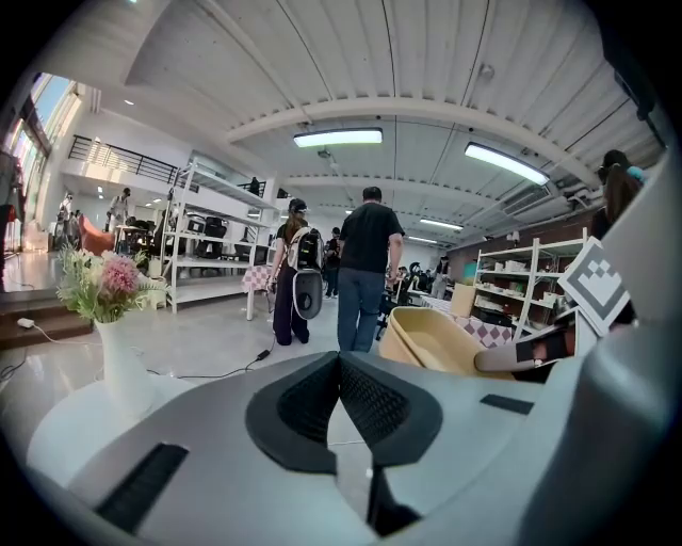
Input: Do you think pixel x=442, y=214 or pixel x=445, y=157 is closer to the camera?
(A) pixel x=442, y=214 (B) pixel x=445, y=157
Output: (B) pixel x=445, y=157
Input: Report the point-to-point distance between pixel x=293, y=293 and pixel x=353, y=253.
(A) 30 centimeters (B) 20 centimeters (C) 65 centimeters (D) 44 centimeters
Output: (C) 65 centimeters
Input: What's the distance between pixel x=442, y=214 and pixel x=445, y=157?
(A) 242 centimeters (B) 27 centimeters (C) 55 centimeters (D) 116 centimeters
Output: (A) 242 centimeters
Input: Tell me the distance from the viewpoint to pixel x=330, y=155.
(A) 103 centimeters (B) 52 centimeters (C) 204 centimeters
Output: (C) 204 centimeters
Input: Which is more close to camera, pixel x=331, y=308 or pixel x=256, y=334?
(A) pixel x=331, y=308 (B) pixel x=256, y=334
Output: (B) pixel x=256, y=334
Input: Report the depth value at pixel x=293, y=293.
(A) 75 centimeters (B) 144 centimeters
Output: (B) 144 centimeters
